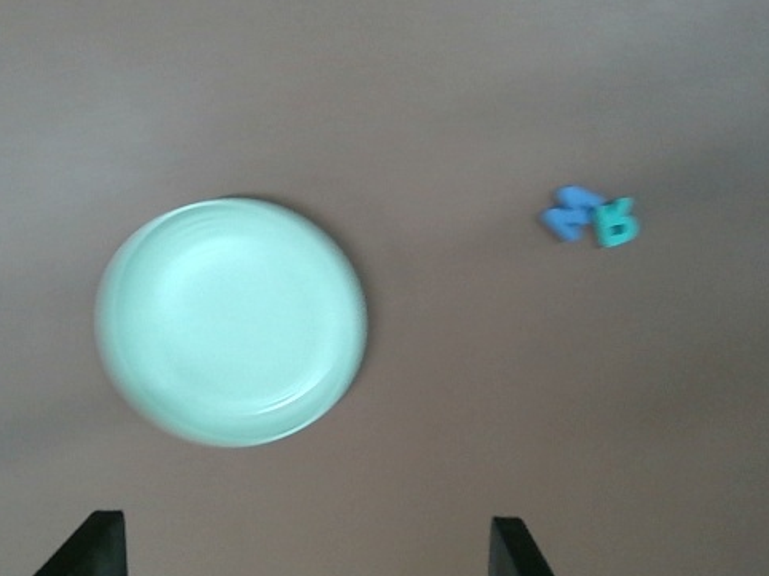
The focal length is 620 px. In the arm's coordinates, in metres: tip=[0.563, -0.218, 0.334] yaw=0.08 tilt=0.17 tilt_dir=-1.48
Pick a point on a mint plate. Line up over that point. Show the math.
Mint plate: at (232, 318)
Going straight down, the gripper lands at: (333, 283)
Error right in the image ≈ -0.083 m
Error up in the image ≈ -0.028 m
Image right, in the arm's axes = (cos(yaw), sin(yaw)) = (cos(0.08), sin(0.08)) = (0.997, 0.080)
Image up, in the arm's axes = (-sin(yaw), cos(yaw)) = (-0.080, 0.997)
Move = error right · image right + error up · image up = -0.083 · (0.997, 0.080) + (-0.028) · (-0.080, 0.997) = (-0.081, -0.035) m
Goal = tip + move = (0.563, -0.218) + (-0.081, -0.035) = (0.482, -0.253) m
Length of the move = √((-0.081)² + (-0.035)²) = 0.088 m
Lined up to begin with (within 0.02 m)? 0.088 ≥ 0.02, so no
